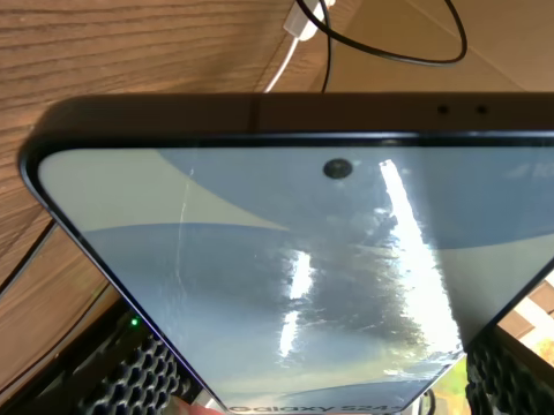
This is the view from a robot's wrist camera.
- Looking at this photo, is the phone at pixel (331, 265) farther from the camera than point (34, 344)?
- No
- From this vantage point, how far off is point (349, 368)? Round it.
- 0.10 m
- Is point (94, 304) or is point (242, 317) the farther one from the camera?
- Point (94, 304)
